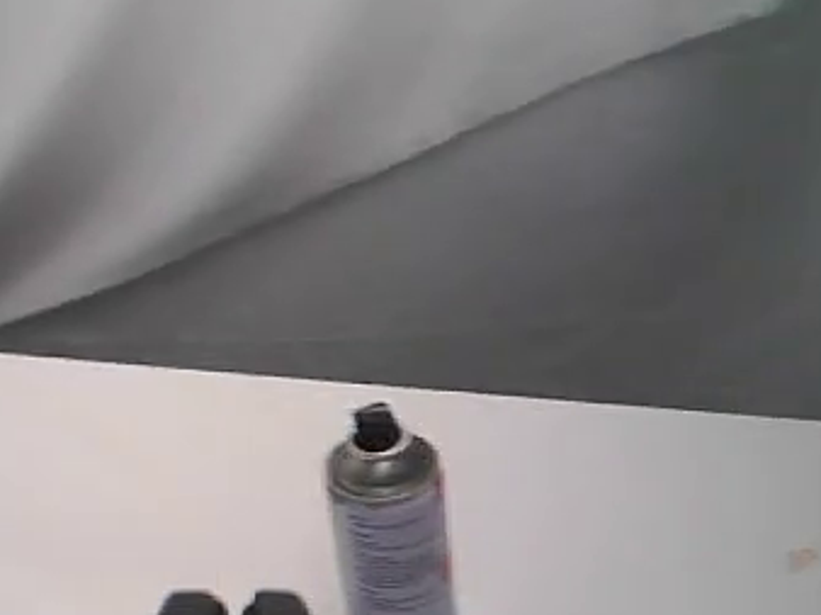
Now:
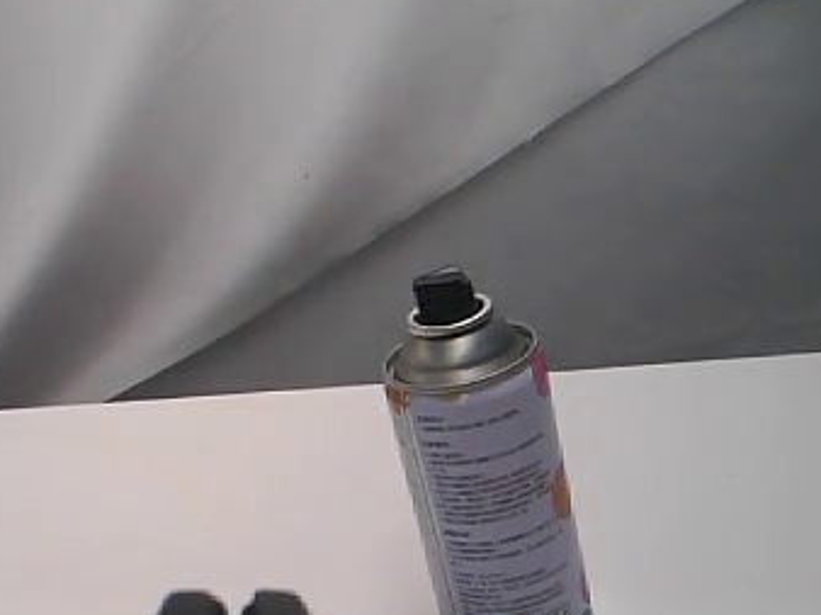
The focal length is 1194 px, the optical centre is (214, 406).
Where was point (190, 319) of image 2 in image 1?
[127, 250]
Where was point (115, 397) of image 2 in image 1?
[50, 305]
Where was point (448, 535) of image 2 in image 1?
[363, 591]
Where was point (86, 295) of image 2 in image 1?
[31, 217]
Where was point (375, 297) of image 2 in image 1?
[293, 258]
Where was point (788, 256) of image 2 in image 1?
[642, 263]
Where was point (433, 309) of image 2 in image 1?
[366, 435]
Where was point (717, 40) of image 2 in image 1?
[610, 85]
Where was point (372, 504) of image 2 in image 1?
[294, 504]
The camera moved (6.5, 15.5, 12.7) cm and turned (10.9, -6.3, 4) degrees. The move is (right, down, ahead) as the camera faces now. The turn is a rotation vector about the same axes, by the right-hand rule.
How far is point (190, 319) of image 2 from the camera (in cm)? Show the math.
Same point in image 1: (127, 250)
Lens distortion: small
Corrected for the turn = (127, 250) rotated by (-10.9, 6.3, -4) degrees = (256, 480)
Disparity in y = 480 - 319 = 161 px
Pixels from centre = 480 - 406 = 74 px
Depth = (focal length · move down - pixels from centre · move ahead) / disparity = (1194 · 15.5 - 74 · 12.7) / 161 = (18507 - 939.8) / 161 = 17567.2 / 161 = 109.1 cm
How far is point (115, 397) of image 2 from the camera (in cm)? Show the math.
Same point in image 1: (50, 305)
Lens distortion: small
Corrected for the turn = (50, 305) rotated by (-10.9, 6.3, -4) degrees = (184, 540)
Disparity in y = 540 - 397 = 143 px
Pixels from centre = 540 - 406 = 134 px
Depth = (focal length · move down - pixels from centre · move ahead) / disparity = (1194 · 15.5 - 134 · 12.7) / 143 = (18507 - 1701.8) / 143 = 16805.2 / 143 = 117.5 cm
